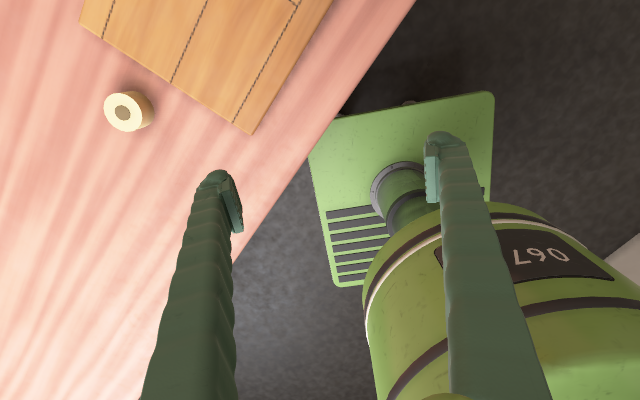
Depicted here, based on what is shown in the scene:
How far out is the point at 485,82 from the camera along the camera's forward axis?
4.131ft

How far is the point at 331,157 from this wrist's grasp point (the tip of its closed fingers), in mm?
645

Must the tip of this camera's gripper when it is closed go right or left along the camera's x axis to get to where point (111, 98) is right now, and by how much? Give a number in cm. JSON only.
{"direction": "left", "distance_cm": 38.6}

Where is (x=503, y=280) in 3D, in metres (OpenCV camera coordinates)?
(0.052, 0.023, 0.085)

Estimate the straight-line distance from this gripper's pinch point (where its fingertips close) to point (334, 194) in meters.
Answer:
0.685

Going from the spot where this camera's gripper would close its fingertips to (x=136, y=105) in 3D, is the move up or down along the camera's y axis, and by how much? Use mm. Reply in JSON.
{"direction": "up", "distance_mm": 155}

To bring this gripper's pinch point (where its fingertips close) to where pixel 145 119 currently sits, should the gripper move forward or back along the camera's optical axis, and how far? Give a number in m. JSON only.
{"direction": "forward", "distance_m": 0.345}

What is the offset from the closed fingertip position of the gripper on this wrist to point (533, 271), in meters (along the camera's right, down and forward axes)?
(0.201, 0.088, 0.062)

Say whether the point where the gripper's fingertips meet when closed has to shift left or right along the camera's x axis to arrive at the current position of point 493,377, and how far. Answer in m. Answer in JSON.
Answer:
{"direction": "right", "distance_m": 0.029}

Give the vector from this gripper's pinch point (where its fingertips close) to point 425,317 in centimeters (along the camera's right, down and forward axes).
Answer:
(10.4, 14.2, 8.4)

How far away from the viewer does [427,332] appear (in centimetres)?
30.3

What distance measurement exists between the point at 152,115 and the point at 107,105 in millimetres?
73

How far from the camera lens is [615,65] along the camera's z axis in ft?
4.023

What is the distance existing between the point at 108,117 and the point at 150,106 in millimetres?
75

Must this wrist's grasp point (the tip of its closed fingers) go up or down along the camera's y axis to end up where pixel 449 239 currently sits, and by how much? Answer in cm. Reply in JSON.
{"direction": "down", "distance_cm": 3.3}

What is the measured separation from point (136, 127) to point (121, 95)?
59 millimetres

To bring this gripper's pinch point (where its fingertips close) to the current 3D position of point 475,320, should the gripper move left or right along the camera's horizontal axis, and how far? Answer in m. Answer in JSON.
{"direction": "right", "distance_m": 0.032}

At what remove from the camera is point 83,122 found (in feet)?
2.017

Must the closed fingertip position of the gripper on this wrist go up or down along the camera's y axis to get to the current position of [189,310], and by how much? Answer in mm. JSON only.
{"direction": "down", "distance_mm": 54}

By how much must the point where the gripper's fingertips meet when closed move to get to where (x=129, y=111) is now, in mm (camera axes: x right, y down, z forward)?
(-359, -145, 326)
